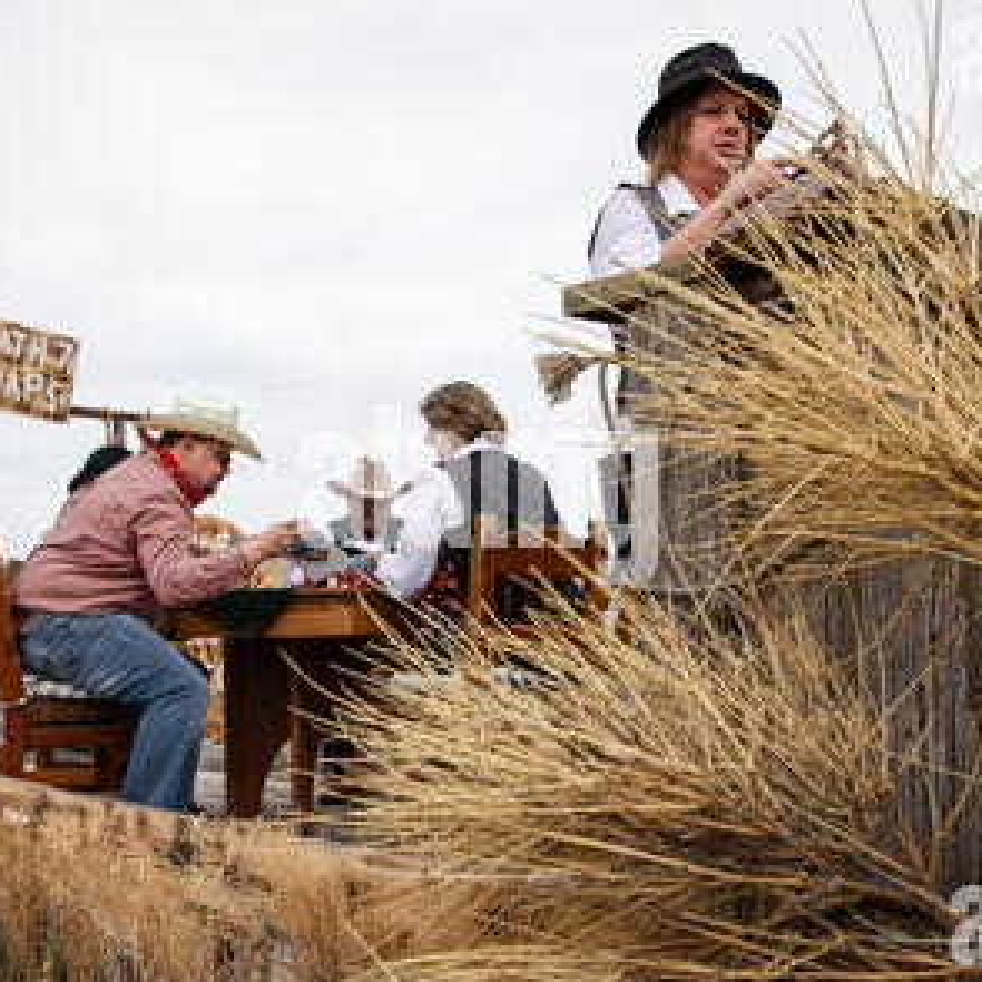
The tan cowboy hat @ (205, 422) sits 14.3ft from the camera.
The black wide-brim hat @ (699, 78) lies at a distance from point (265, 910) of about 6.1ft.
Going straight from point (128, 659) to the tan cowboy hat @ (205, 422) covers 2.3ft.
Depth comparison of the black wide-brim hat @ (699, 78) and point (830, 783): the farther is the black wide-brim hat @ (699, 78).
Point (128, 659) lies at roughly 13.3ft from the camera.
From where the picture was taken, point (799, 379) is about 7.1ft away.
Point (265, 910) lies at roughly 8.9ft from the camera.
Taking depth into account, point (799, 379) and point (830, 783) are 1.9ft apart.
